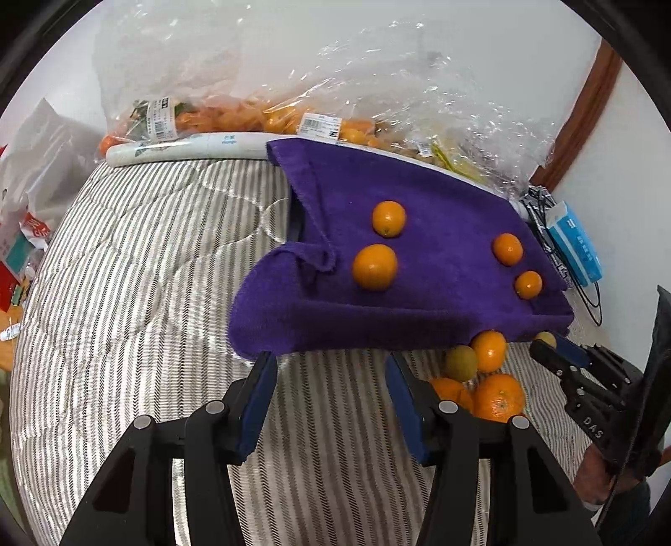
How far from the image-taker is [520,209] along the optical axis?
1.185 ft

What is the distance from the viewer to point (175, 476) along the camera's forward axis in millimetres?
99

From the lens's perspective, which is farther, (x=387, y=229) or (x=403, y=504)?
(x=387, y=229)

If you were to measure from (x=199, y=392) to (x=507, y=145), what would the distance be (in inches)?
20.73

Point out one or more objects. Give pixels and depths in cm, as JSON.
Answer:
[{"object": "white roll", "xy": [189, 149], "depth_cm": 23.0}]

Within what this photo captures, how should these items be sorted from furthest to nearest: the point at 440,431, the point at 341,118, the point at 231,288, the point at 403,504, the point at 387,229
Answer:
the point at 341,118 > the point at 387,229 > the point at 231,288 > the point at 403,504 > the point at 440,431

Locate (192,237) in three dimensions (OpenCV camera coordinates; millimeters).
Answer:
(-116, -45, 190)

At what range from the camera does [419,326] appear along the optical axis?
0.521 ft

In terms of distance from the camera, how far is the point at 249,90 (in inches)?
11.11

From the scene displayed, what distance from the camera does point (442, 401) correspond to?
0.077 metres

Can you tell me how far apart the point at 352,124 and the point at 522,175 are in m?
0.273

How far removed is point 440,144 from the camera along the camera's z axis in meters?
0.310

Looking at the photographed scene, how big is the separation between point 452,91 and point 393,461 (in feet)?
1.598

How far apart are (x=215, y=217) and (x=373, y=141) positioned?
24.4 cm

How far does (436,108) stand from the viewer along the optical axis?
30.7cm

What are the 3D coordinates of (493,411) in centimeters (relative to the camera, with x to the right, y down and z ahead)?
(11.4, 8.4, 14.1)

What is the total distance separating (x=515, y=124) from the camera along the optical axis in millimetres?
305

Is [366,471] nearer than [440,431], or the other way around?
[440,431]
